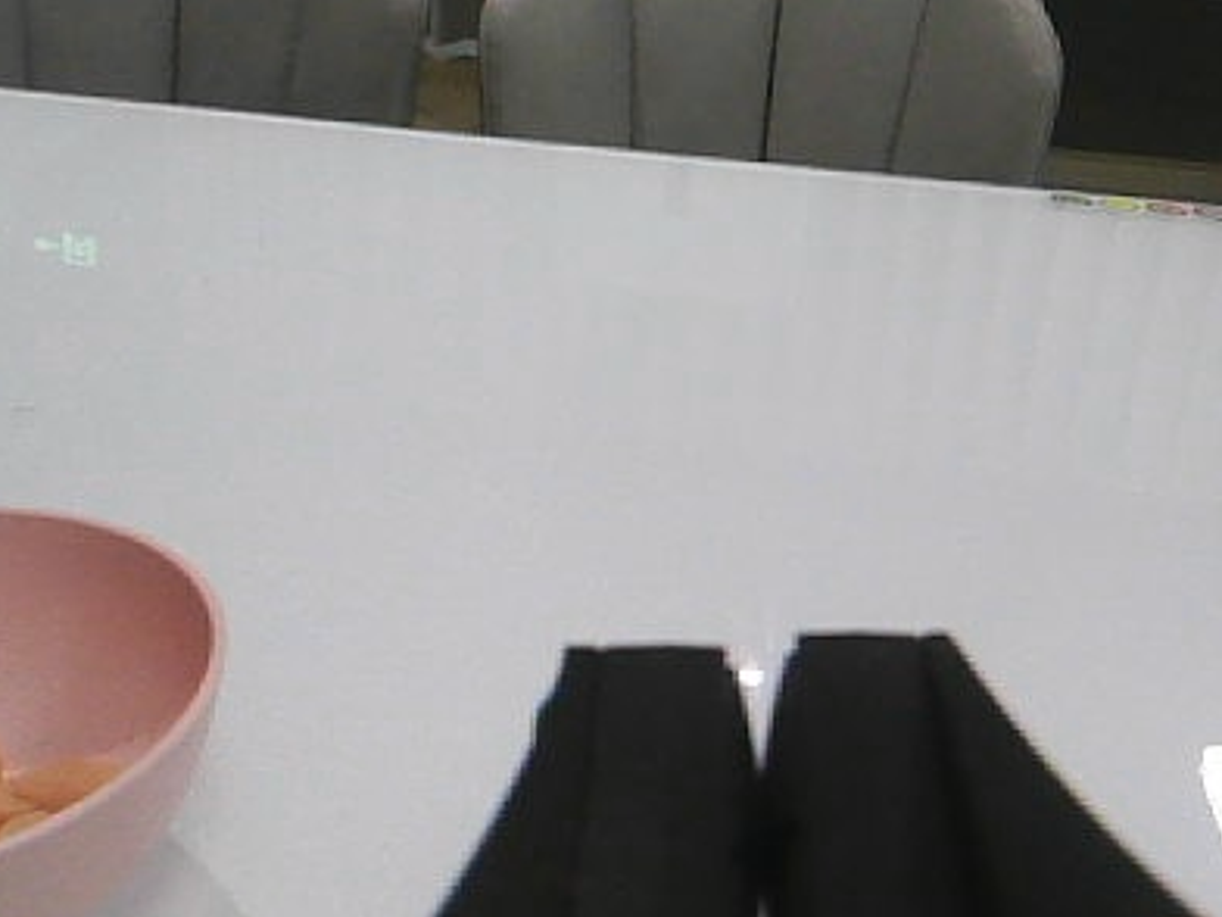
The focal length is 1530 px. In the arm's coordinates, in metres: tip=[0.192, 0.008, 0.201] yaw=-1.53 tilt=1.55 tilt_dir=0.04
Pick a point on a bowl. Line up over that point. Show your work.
Bowl: at (57, 634)
Going straight down, the gripper lands at: (763, 757)
Gap right in the picture: about -0.164 m
Gap up in the picture: about 0.228 m
Picture right, in the arm's axes = (cos(yaw), sin(yaw)) = (cos(-1.53), sin(-1.53)) = (0.041, -0.999)
Picture up, in the arm's axes = (-sin(yaw), cos(yaw)) = (0.999, 0.041)
Move = gap right * picture right + gap up * picture up = -0.164 * (0.041, -0.999) + 0.228 * (0.999, 0.041) = (0.221, 0.173) m
New position = tip + move = (0.192, 0.008) + (0.221, 0.173) = (0.413, 0.181) m
Distance to move = sqrt(0.221^2 + 0.173^2) = 0.281 m
Lined up to begin with (within 0.02 m)? 0.281 >= 0.02, so no
